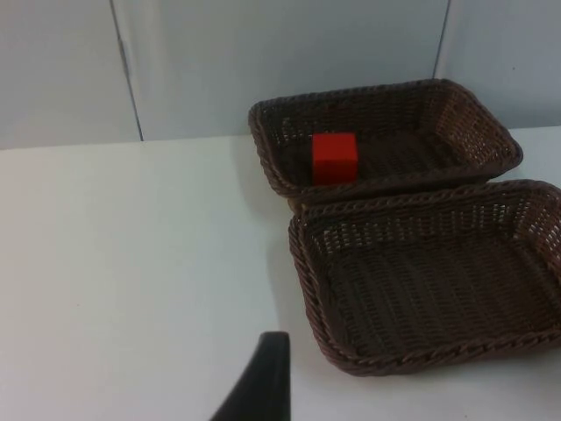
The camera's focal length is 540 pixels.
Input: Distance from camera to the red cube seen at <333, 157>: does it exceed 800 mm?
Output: no
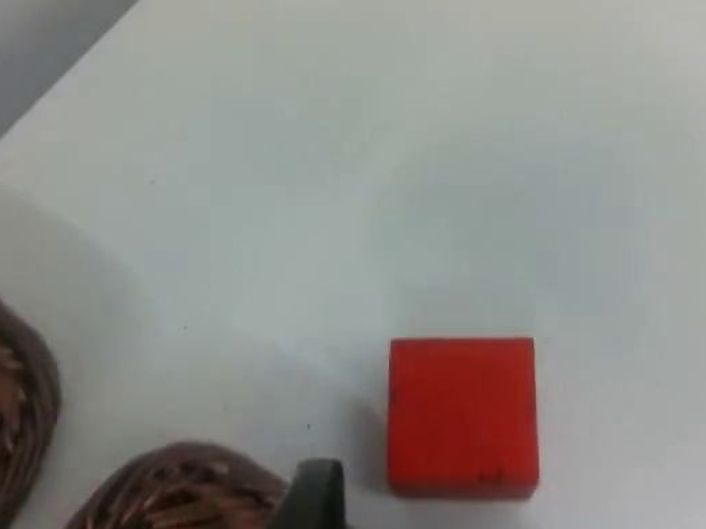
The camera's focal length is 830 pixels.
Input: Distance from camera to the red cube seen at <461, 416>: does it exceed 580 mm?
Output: no
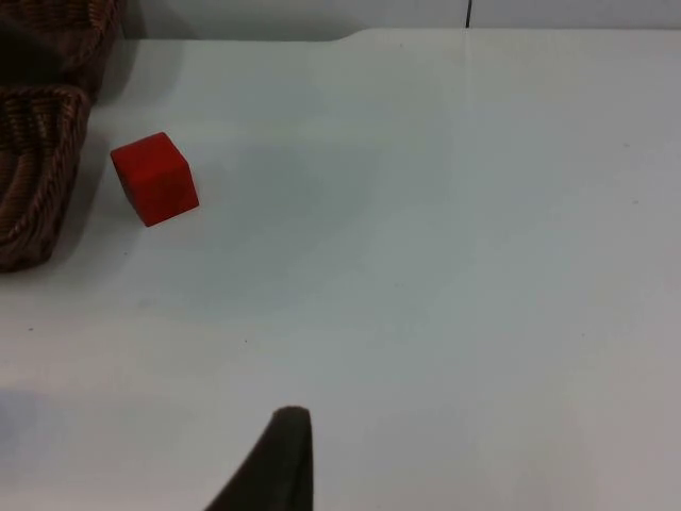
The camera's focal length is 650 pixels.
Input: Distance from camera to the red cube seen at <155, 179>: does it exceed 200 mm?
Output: yes
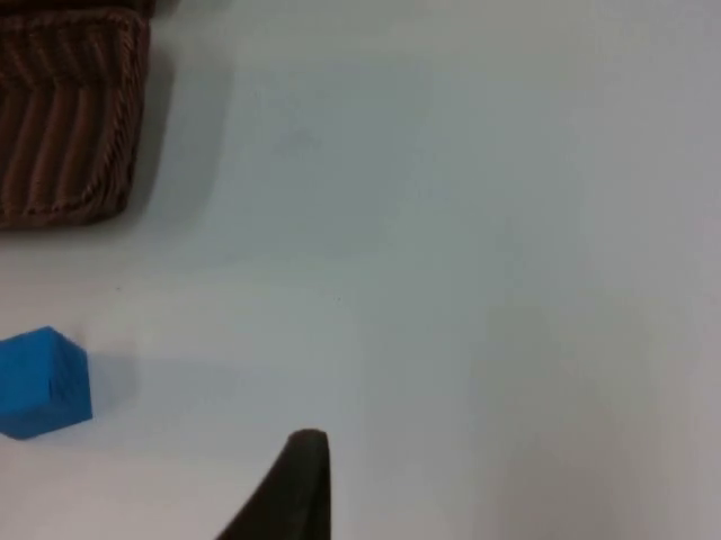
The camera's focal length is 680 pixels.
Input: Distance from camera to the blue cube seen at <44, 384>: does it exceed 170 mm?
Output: yes
